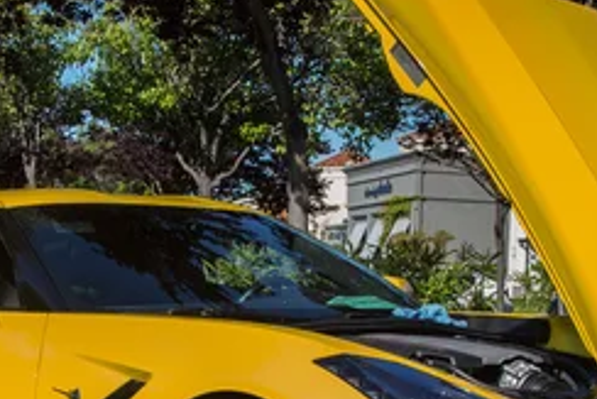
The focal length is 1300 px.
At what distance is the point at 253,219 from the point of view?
5.09 meters

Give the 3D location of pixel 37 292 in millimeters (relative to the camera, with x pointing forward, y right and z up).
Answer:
(4210, -843, -301)

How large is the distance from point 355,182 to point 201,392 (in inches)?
1721

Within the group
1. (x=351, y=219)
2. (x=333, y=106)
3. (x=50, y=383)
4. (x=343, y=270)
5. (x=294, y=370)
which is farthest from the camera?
(x=351, y=219)

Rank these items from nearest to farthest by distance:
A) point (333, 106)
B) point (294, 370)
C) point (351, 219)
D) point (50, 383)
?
point (294, 370)
point (50, 383)
point (333, 106)
point (351, 219)

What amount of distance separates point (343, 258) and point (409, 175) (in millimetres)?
38128

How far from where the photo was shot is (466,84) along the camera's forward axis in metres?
3.83

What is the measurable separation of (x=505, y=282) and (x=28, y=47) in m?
6.88

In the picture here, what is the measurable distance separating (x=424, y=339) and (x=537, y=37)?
1017 mm

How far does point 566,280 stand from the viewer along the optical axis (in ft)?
11.7

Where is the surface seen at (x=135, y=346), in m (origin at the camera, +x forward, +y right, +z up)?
(3.67, -0.46, -0.41)

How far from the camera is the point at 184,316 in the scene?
12.4 feet

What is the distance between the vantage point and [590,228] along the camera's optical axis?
3635 mm

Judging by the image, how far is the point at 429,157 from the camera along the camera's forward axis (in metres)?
22.8

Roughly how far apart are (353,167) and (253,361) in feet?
144

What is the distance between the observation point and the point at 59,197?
4820 millimetres

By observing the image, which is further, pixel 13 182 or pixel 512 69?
pixel 13 182

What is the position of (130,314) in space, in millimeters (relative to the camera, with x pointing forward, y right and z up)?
(3861, -498, -341)

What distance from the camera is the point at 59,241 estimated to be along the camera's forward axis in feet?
14.6

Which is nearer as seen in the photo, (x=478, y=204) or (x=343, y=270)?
(x=343, y=270)

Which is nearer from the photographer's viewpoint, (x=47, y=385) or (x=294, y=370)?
(x=294, y=370)

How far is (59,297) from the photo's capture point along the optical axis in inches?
163

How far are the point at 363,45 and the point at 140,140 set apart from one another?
26.8ft
